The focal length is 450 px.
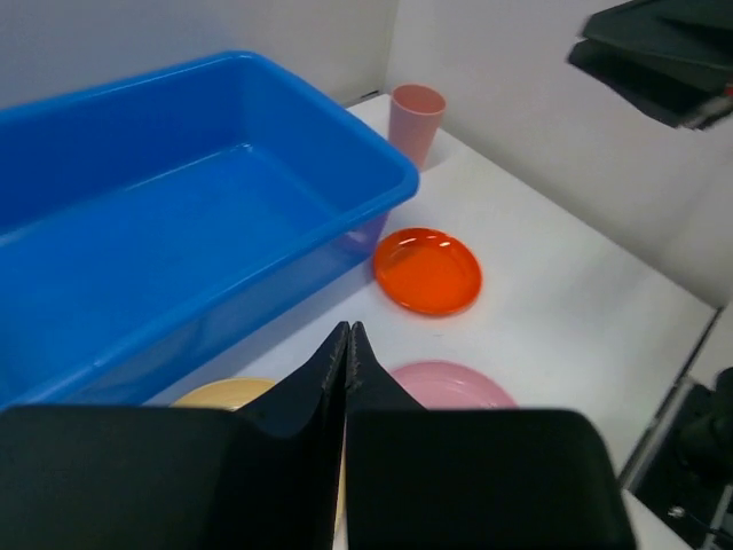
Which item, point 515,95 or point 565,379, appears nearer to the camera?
point 565,379

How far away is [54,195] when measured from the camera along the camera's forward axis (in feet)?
1.889

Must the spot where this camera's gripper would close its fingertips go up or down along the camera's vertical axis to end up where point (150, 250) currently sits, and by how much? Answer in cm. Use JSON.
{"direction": "up", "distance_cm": 5.4}

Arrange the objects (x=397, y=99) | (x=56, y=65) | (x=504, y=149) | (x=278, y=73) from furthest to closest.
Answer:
(x=504, y=149)
(x=397, y=99)
(x=278, y=73)
(x=56, y=65)

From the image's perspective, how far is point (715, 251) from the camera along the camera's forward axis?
2.131 ft

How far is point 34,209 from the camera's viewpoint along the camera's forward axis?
56.8cm

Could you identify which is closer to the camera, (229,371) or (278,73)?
(229,371)

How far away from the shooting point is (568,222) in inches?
29.16

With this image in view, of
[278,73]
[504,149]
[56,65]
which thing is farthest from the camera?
[504,149]

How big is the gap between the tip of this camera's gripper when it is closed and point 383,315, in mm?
425

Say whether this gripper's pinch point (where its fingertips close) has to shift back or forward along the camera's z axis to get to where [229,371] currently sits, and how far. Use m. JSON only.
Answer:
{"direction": "back", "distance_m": 0.050}

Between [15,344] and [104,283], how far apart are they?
0.108m

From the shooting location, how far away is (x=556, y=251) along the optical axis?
694mm

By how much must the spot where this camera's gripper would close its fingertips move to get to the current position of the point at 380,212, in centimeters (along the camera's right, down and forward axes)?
(2.2, -8.9, 34.3)

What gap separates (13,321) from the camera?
49.2 centimetres

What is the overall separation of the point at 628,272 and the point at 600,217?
0.113m

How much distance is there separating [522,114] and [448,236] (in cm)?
28.9

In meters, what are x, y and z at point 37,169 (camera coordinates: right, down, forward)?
(-0.403, -0.135, 0.545)

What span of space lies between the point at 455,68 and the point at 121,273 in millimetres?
653

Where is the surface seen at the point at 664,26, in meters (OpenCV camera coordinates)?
(0.161, -0.136, 0.241)

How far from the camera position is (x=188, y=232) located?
1.998 feet

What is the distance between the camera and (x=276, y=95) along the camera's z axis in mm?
653

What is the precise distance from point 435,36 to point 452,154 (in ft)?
0.709

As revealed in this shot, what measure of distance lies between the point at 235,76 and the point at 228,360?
0.427 metres

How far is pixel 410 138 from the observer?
2.278 feet

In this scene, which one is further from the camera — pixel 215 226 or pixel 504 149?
pixel 504 149

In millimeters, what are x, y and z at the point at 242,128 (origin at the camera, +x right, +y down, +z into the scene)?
(-200, -242, 723)
